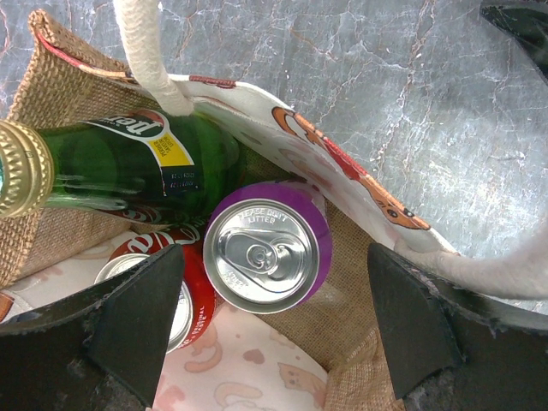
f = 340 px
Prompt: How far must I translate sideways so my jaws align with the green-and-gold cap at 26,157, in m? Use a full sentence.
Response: The sideways correction needed to align the end effector with the green-and-gold cap at 26,157 is 0.067m left.

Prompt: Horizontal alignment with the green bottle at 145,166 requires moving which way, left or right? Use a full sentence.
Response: The green bottle at 145,166 lies to the gripper's left.

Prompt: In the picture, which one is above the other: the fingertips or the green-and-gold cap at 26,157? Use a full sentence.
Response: The green-and-gold cap at 26,157 appears above the fingertips in the picture.

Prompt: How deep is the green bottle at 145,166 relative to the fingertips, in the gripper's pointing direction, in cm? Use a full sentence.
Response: Projected onto the approach axis, the distance from the fingertips to the green bottle at 145,166 comes to 2.2cm.

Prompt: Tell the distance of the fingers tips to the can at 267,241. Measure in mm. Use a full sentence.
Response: Measured from the fingertips, the can at 267,241 is 4mm away.

